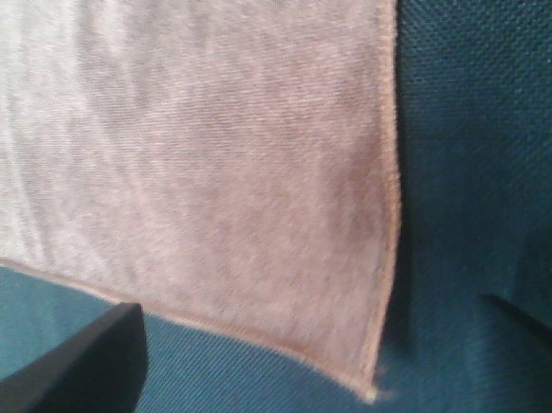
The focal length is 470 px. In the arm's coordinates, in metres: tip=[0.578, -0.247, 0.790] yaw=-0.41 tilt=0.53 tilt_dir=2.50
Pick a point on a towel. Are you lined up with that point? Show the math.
Towel: pixel (210, 161)
Going straight down, the gripper lands at: (370, 273)
Offset right in the picture ≈ -0.074 m
Offset up in the picture ≈ 0.032 m
Picture right, in the arm's axes = (cos(yaw), sin(yaw)) = (cos(-0.41), sin(-0.41)) = (0.917, -0.399)
Picture up, in the arm's axes = (-sin(yaw), cos(yaw)) = (0.399, 0.917)
Move = offset right * picture right + offset up * picture up = -0.074 * (0.917, -0.399) + 0.032 * (0.399, 0.917) = (-0.055, 0.059) m
Goal = tip + move = (0.578, -0.247) + (-0.055, 0.059) = (0.523, -0.188) m
Length of the move = sqrt((-0.055)^2 + 0.059^2) = 0.081 m
Lined up (within 0.02 m)? 0.081 >= 0.02, so no
